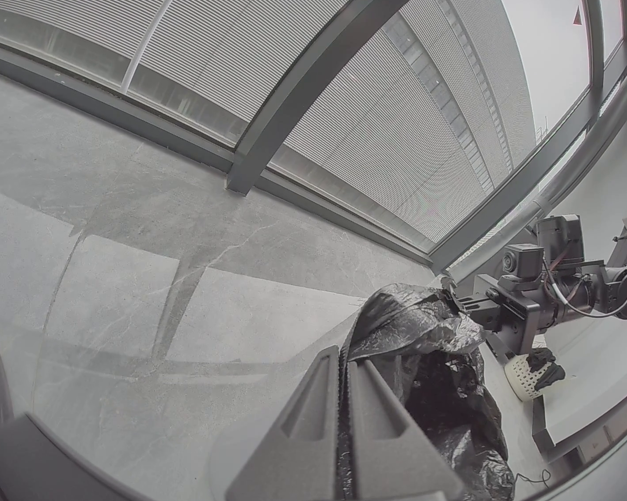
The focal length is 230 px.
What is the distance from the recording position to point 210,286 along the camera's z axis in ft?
1.284

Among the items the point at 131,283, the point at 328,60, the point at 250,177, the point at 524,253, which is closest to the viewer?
the point at 524,253

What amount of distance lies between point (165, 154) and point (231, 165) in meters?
0.193

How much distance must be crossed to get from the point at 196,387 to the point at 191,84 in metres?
0.697

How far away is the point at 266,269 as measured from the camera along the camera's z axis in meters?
0.514

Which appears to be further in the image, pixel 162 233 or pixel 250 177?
pixel 250 177

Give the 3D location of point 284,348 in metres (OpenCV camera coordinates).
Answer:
(-0.054, 0.179, 0.403)

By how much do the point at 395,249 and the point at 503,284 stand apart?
42.28 inches

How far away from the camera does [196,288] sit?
369 mm

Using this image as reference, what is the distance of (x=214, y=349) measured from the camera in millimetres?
322

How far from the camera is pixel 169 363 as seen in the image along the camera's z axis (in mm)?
265

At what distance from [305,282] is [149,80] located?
69.8cm

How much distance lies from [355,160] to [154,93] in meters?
0.704

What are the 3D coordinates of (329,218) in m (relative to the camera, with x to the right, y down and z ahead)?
(0.065, -0.128, 0.917)

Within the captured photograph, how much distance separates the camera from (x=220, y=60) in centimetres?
47.6

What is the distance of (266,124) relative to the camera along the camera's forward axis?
53.1 centimetres

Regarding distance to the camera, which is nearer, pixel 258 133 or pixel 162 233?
pixel 162 233

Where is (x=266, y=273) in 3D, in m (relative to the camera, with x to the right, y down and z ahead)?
(-0.104, 0.051, 0.508)

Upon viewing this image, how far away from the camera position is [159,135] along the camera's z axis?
0.522 metres

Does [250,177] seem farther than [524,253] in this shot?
Yes

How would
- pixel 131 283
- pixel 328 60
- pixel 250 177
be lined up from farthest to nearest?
1. pixel 250 177
2. pixel 328 60
3. pixel 131 283

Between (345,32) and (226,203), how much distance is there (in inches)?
20.54

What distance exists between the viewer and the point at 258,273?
1.611 feet
